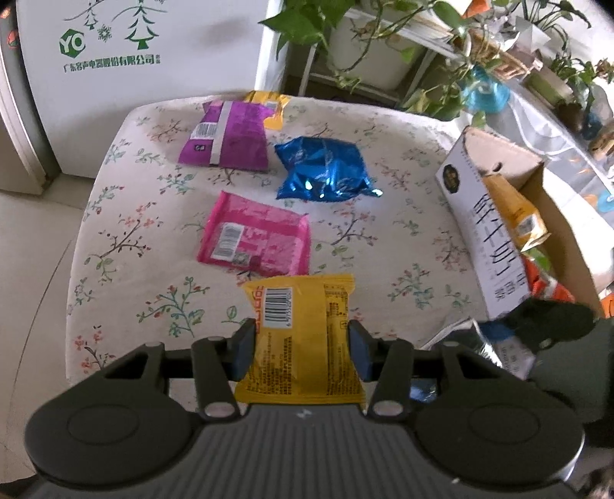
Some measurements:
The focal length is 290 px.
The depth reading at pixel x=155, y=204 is 9in.
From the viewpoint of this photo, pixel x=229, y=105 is 11in away.
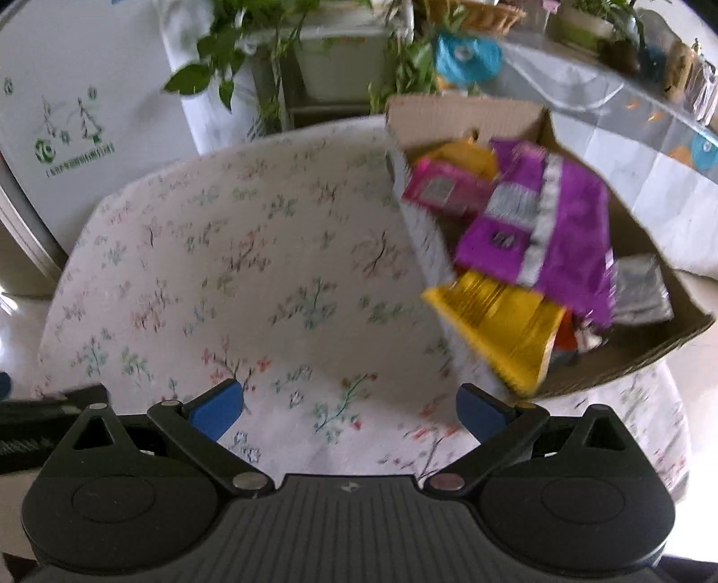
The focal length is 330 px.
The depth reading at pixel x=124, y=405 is 8in.
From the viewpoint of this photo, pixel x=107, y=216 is 14in away.
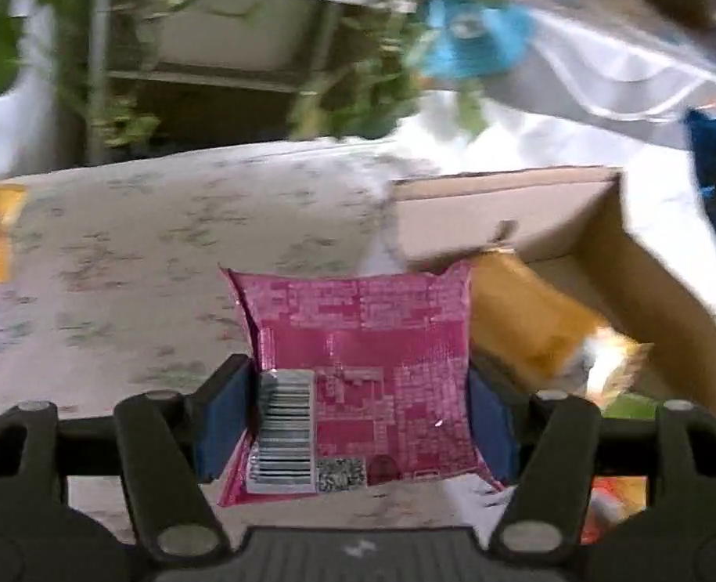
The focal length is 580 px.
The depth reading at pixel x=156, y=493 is 3in.
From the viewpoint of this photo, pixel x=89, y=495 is 9in away.
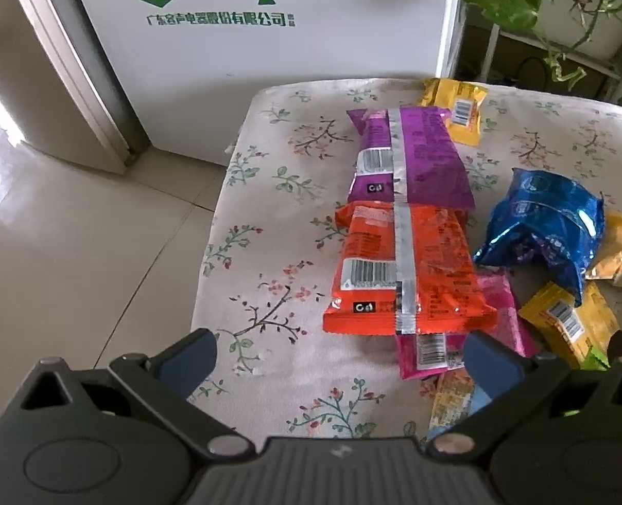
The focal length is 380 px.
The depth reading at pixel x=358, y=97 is 14in.
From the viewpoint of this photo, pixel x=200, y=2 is 14in away.
